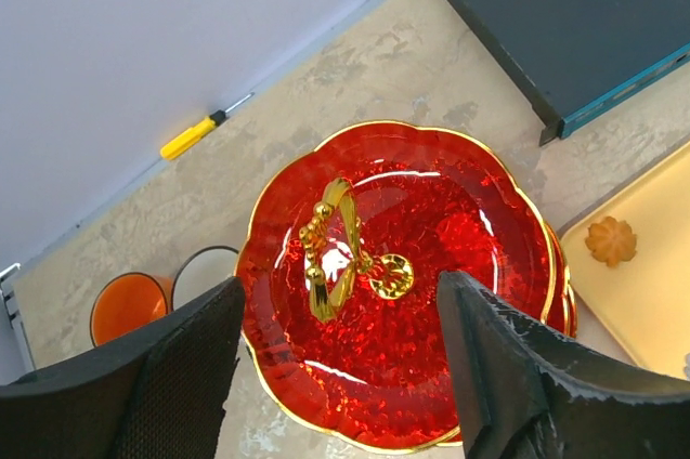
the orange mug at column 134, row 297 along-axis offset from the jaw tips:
16.8 centimeters
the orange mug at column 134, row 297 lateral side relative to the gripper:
Left
